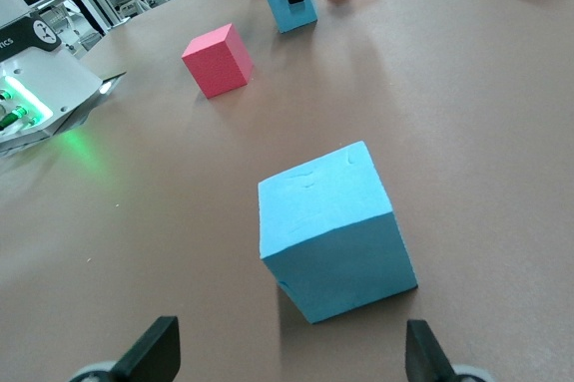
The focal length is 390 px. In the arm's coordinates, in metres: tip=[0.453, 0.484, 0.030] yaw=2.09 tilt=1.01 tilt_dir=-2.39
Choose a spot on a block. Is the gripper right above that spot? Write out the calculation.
Block: pixel (337, 247)
Where the gripper would land: (328, 365)
Offset right in the image ≈ 0.024 m
Offset up in the image ≈ 0.030 m
Image right, in the arm's axes = (cos(yaw), sin(yaw)) = (cos(2.09), sin(2.09)) = (-0.496, 0.868)
Image up, in the arm's axes = (-sin(yaw), cos(yaw)) = (-0.868, -0.496)
Move = offset right × image right + offset up × image up = 0.024 × (-0.496, 0.868) + 0.030 × (-0.868, -0.496) = (-0.038, 0.006) m
Goal = tip + move = (0.453, 0.484) + (-0.038, 0.006) = (0.415, 0.490) m
Length of the move = √((-0.038)² + 0.006²) = 0.038 m
Lined up (within 0.02 m)? 0.038 ≥ 0.02, so no
